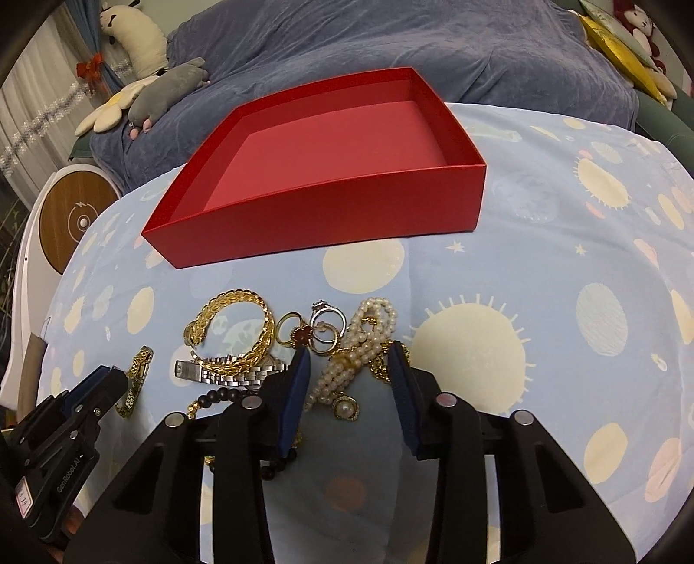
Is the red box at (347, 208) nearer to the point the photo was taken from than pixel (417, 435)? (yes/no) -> No.
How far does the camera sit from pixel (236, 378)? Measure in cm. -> Somewhere near 13.0 centimeters.
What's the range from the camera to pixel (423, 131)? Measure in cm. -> It's roughly 22.9 centimeters from the lens.
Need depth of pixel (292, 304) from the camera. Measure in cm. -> Maybe 15.5 centimeters.
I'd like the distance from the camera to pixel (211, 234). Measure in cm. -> Maybe 16.3 centimeters.
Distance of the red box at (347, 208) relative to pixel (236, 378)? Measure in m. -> I get 0.112 meters.
